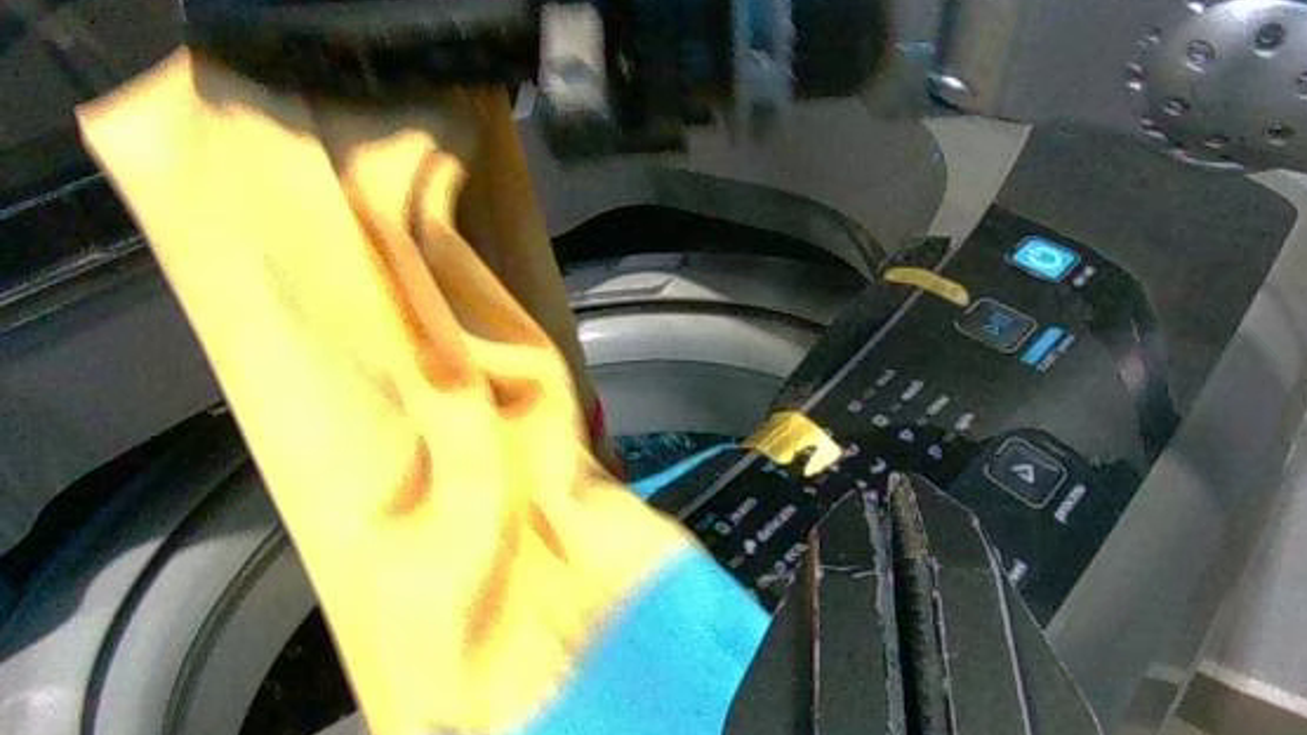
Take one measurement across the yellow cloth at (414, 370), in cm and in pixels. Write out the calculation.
True size ≈ 12.4 cm
Edge pixels: (281, 95), (563, 678)
Size in pixels = √((563 - 281)² + (678 - 95)²) = 648 px
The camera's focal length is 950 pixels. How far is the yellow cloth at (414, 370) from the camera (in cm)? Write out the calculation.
Distance = focal length × true size / size in pixels = 950 × 12.4 / 648 = 18.2 cm
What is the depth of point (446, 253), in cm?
18.6
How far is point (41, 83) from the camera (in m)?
0.352
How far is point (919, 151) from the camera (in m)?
0.394
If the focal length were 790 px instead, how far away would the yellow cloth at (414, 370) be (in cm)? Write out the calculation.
Distance = focal length × true size / size in pixels = 790 × 12.4 / 648 = 15.1 cm
